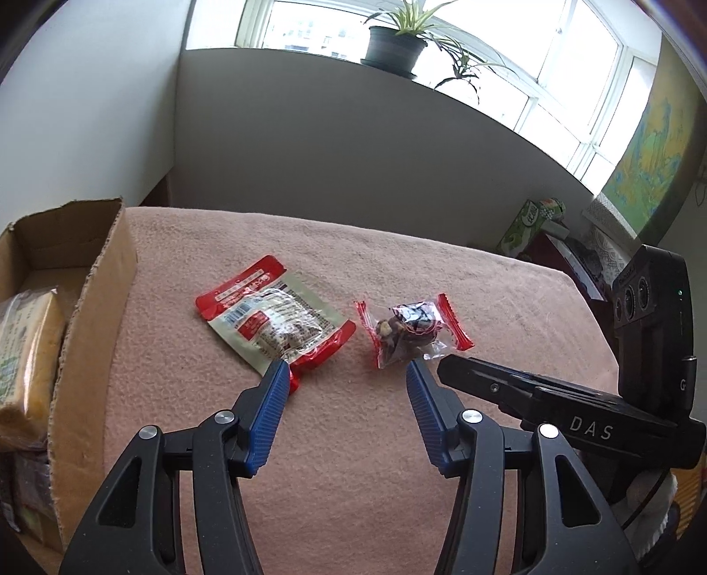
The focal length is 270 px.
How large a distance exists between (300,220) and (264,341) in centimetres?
15.3

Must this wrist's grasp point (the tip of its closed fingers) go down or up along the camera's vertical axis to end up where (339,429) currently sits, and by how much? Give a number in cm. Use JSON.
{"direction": "down", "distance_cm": 4.6}

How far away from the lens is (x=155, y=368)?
5.30 inches

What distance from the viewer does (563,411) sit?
7.2 cm

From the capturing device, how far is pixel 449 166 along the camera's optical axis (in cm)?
66.0

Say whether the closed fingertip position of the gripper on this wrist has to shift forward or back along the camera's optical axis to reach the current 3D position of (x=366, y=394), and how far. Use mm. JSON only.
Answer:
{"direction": "forward", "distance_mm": 37}

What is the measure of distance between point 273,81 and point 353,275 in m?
0.523

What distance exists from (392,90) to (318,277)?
21.50 inches

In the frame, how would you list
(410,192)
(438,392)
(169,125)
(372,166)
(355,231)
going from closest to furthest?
(438,392), (355,231), (169,125), (372,166), (410,192)

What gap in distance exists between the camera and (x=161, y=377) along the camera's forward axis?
0.436 ft

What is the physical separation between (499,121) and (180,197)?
2.978 feet

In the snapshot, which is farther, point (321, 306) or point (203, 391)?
point (321, 306)

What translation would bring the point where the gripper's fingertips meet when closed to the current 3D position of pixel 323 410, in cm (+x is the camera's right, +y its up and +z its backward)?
(-1.5, -3.5, -2.3)

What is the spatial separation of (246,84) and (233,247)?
0.490 m

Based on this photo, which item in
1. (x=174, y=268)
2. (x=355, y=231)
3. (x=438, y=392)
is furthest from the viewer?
(x=355, y=231)

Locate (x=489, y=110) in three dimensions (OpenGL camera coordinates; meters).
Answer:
(0.819, 1.064, -1.151)

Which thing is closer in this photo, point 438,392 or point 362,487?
point 438,392

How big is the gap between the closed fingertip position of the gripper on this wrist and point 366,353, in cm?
6.0

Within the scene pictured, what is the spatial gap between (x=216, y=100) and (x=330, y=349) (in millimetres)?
620

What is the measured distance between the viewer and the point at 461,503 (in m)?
0.045

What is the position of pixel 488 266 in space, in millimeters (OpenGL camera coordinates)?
(183, 37, -323)

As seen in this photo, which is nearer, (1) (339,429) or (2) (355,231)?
(1) (339,429)

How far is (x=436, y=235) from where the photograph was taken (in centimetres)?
84.6

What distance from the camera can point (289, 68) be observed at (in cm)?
42.9

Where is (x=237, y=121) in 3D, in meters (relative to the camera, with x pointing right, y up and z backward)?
(-0.255, 0.398, -0.499)

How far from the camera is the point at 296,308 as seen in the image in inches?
7.47

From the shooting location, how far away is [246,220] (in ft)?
0.821
